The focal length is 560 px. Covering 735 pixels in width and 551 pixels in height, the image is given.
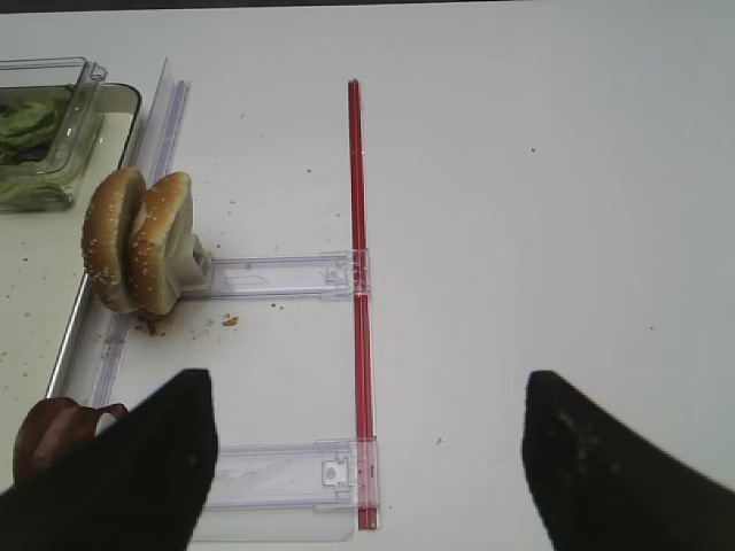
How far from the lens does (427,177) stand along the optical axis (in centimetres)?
47.1

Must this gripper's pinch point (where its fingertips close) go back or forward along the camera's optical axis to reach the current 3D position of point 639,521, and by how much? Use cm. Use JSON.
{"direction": "back", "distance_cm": 4.6}

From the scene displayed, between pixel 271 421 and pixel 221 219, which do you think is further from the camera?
pixel 221 219

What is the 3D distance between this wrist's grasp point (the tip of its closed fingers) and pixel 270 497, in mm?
231

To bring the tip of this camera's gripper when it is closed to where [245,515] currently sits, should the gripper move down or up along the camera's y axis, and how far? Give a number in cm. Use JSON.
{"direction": "down", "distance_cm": 11.0}

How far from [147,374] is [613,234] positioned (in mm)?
350

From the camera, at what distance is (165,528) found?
96 millimetres

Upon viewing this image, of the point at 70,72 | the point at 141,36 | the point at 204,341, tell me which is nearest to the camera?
the point at 204,341

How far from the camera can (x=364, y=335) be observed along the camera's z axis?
381 millimetres

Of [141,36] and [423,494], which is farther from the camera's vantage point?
[141,36]

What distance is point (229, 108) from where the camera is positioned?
52.3cm

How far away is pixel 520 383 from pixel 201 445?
0.285 metres

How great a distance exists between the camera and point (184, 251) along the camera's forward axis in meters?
0.364

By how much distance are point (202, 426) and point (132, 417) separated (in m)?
0.018

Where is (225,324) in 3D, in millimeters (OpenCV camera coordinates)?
(-100, 45, 386)

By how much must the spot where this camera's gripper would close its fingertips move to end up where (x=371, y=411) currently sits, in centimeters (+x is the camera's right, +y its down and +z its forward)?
(0.1, 6.3, 23.0)

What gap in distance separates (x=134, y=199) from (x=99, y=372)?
0.116 m

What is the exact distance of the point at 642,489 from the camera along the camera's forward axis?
0.075 metres

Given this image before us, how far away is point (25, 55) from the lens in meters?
0.573

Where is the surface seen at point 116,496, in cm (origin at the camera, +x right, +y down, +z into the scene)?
(-3.5, 3.3, 7.8)

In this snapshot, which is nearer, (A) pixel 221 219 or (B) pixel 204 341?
(B) pixel 204 341

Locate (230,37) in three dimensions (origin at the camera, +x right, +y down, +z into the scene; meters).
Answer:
(-0.147, -0.232, 0.592)

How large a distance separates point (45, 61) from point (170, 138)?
121 mm

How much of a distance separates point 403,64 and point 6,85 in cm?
36.4

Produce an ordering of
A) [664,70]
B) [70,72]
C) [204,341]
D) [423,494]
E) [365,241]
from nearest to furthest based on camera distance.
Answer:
1. [423,494]
2. [204,341]
3. [365,241]
4. [70,72]
5. [664,70]

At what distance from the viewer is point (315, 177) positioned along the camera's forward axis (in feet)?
1.544

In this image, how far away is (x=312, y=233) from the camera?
434 mm
